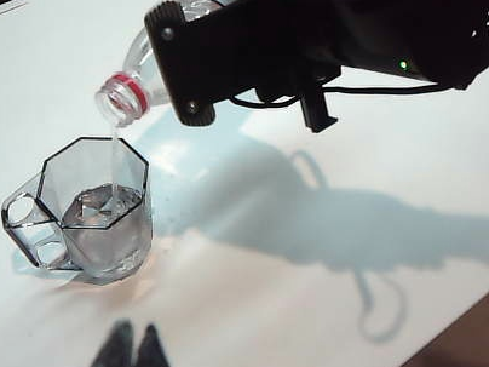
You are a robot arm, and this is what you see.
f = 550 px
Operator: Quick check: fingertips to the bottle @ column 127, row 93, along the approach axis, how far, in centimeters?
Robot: 24 centimeters.
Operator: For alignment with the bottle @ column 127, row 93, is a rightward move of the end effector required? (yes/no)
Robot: No.
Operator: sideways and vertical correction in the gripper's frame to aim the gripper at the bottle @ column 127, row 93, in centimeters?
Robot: 3 centimeters left / 7 centimeters down.
